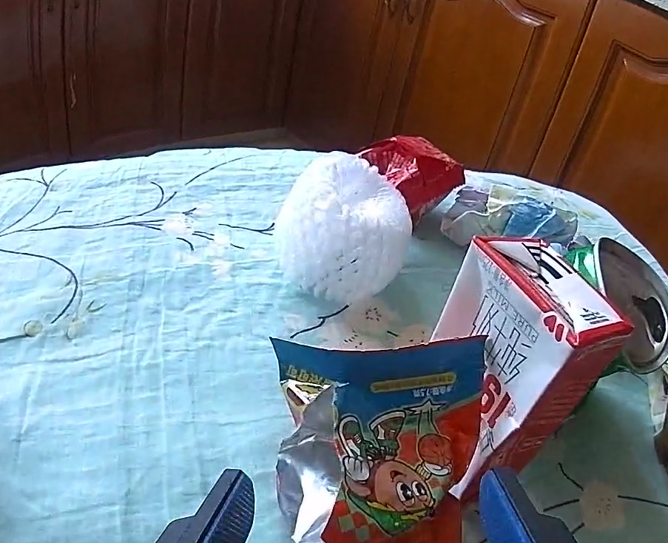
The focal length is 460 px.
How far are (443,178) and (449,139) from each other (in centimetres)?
73.9

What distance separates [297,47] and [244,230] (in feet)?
4.208

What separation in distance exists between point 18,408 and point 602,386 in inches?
10.72

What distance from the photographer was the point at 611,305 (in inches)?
4.46

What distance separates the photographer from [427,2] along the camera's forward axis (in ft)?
2.898

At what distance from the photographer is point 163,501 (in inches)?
5.03

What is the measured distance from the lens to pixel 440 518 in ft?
0.404

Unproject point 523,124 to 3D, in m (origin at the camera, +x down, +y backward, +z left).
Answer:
(-0.291, -0.783, -0.347)

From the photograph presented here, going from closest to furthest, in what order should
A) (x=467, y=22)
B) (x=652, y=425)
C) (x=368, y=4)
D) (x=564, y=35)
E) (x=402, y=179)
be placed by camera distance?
(x=652, y=425) < (x=402, y=179) < (x=564, y=35) < (x=467, y=22) < (x=368, y=4)

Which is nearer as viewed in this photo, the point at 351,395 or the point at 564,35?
the point at 351,395

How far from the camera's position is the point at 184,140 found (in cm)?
133.9

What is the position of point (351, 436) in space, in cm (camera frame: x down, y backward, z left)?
(4.5, -11.9, -0.5)

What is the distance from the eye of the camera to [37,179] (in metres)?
0.275

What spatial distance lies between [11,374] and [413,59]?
1.021 meters

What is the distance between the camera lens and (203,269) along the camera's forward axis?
22.2 centimetres

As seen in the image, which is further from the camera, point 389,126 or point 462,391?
point 389,126

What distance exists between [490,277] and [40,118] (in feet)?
4.301

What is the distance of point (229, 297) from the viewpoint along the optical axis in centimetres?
20.9

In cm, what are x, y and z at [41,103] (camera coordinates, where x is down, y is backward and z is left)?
(-49.3, -99.7, 78.6)

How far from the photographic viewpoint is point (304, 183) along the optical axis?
0.203 meters

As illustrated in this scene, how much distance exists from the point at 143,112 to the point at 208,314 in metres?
1.230

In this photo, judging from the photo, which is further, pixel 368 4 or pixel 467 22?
pixel 368 4

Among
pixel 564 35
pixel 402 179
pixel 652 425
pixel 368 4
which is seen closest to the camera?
pixel 652 425
